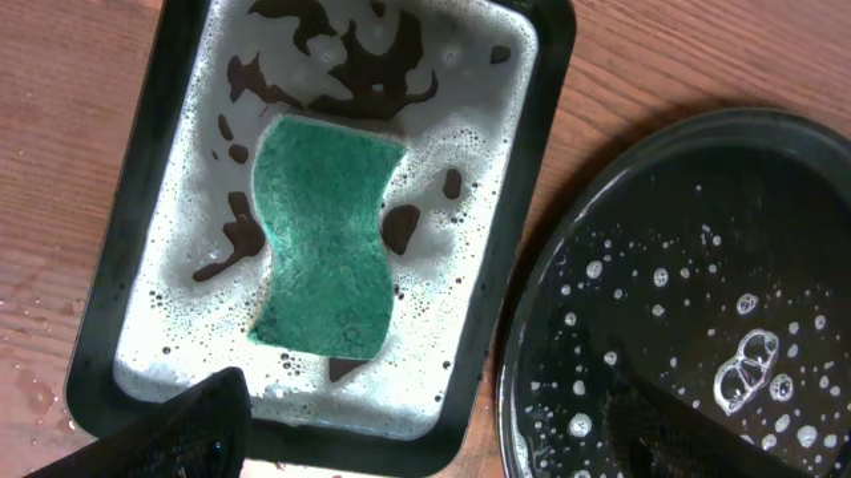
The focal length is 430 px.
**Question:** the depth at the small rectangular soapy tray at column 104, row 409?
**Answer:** Approximately 19.8 centimetres.

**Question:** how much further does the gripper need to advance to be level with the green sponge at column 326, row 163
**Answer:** Still 13.6 centimetres.

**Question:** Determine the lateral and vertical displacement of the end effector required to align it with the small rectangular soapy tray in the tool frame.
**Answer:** Approximately 15.0 centimetres to the left and 8.6 centimetres down.

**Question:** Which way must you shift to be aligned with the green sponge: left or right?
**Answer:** Left!

